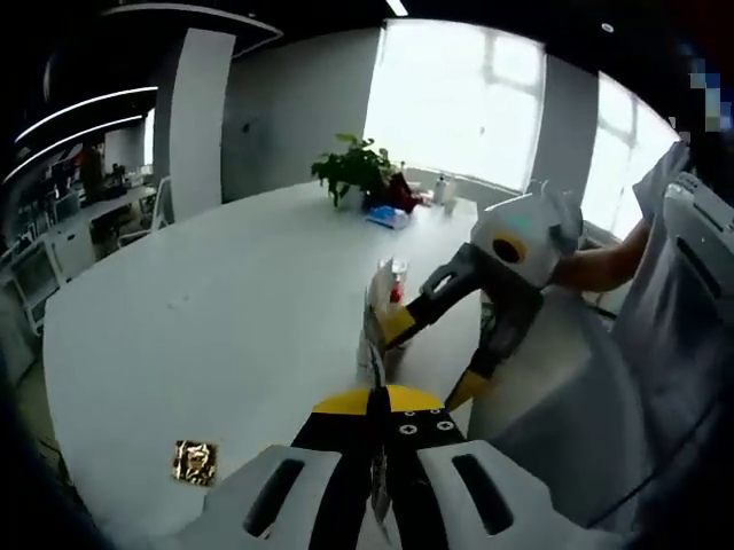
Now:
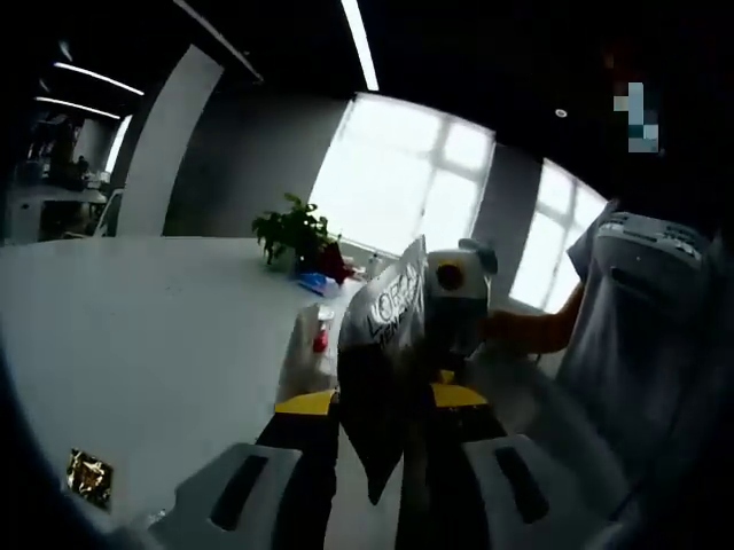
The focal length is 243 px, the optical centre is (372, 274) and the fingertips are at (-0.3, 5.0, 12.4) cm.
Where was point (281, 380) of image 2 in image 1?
[362, 334]
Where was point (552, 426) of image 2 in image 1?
[597, 382]
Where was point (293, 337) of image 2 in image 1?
[368, 297]
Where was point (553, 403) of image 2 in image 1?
[605, 356]
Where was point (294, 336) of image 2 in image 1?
[370, 296]
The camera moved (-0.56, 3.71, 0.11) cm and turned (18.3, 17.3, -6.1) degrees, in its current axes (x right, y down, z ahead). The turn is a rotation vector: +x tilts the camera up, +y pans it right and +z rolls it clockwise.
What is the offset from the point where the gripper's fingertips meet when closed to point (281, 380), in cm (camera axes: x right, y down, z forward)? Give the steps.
Same point in image 1: (362, 334)
Lens distortion: too large to triangulate
Estimated depth: about 24.3 cm
Right of the camera: about -10.2 cm
Down from the camera: about 12.0 cm
Offset = (right, down, depth) - fingertips = (-10.2, 12.0, 24.3) - (-0.3, 5.0, 12.4) = (-9.9, 7.0, 11.9) cm
Between the fingers? no
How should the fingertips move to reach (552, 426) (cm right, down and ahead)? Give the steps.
Same point in image 1: (597, 382)
Lens distortion: significant, but it mostly cancels in the depth
Without the rotation = (597, 382) rotated by (-18.3, -17.3, 6.1) degrees = (503, 478)
Disparity in y = 478 - 426 = 52 px
Pixels from centre = 478 - 274 = 204 px
Depth = (focal length * move down - pixels from centre * move ahead) / disparity = (243 * 3.71 - 204 * 0.11) / 52 = (901.53 - 22.44) / 52 = 879.09 / 52 = 16.9 cm
Right of the camera: about 19.6 cm
Down from the camera: about 16.6 cm
Offset = (right, down, depth) - fingertips = (19.6, 16.6, 16.9) - (-0.3, 5.0, 12.4) = (19.9, 11.6, 4.5) cm
Between the fingers? no
